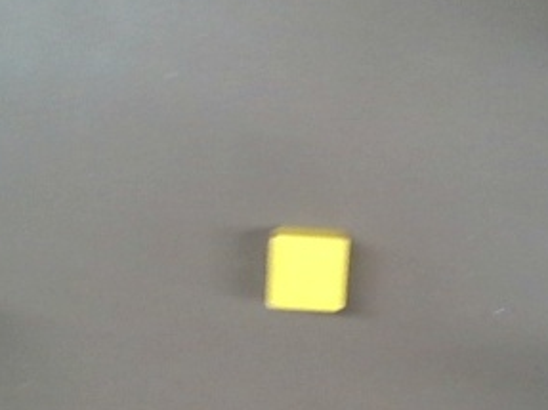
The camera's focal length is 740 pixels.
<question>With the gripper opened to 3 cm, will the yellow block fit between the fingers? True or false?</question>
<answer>False.</answer>
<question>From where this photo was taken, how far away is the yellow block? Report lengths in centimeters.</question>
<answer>Estimated at 50.9 cm.</answer>
